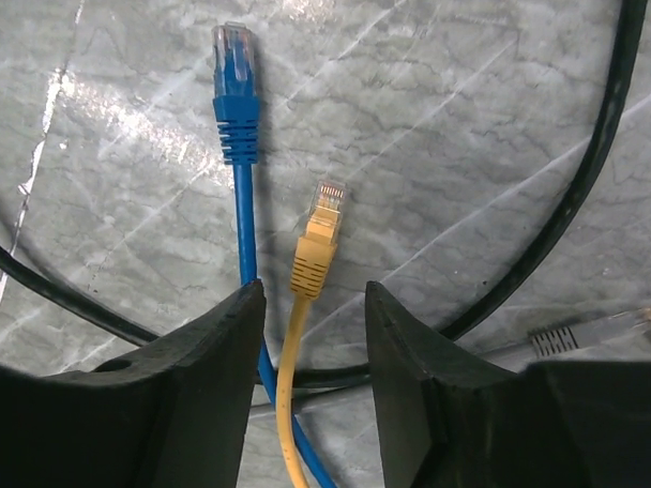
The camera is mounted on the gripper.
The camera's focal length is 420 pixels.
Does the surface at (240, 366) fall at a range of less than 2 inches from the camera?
nope
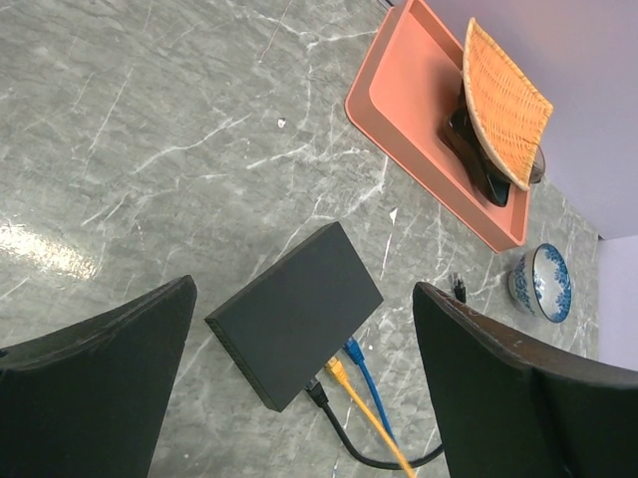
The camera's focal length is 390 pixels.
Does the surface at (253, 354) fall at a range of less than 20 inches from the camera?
yep
